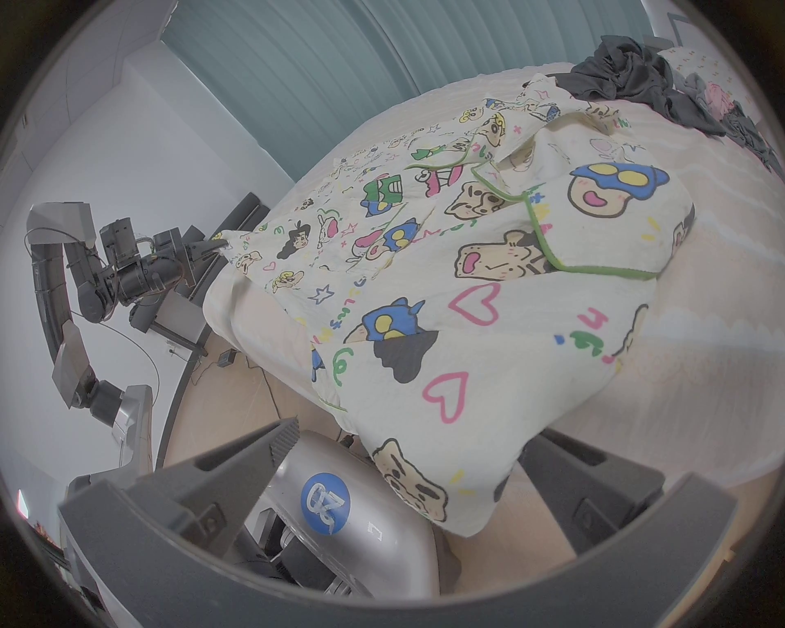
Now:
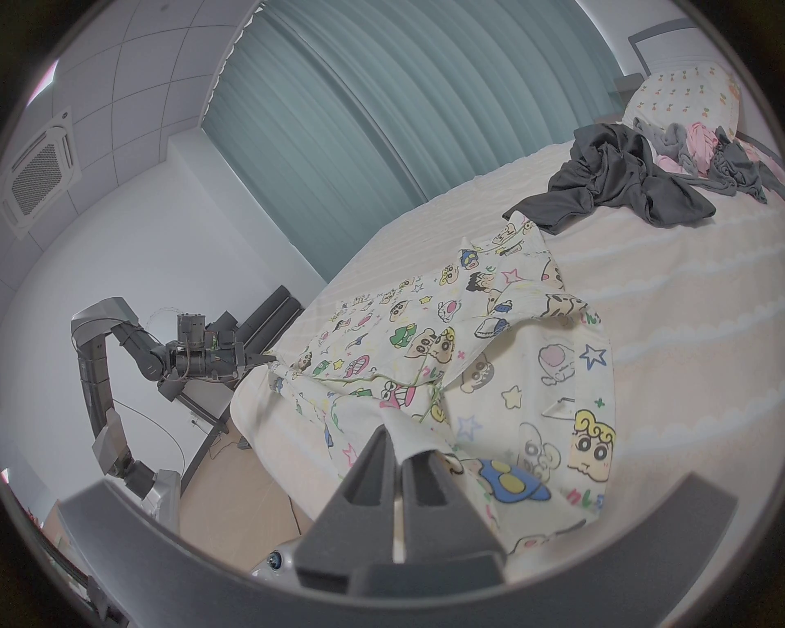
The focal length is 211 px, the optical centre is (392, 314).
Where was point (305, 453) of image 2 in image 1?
[308, 274]
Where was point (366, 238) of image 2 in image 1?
[348, 135]
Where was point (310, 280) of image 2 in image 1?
[283, 184]
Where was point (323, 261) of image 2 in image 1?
[296, 164]
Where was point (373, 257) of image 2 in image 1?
[363, 137]
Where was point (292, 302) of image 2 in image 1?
[262, 210]
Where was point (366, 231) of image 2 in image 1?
[348, 127]
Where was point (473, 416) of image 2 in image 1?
[544, 169]
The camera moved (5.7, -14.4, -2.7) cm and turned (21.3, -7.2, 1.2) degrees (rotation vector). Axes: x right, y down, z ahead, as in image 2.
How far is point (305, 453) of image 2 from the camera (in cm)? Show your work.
Match in image 1: (308, 274)
Lens distortion: too large to triangulate
Estimated depth: about 23.5 cm
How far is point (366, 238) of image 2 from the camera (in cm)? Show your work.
Match in image 1: (348, 135)
Lens distortion: too large to triangulate
Estimated depth: about 188.4 cm
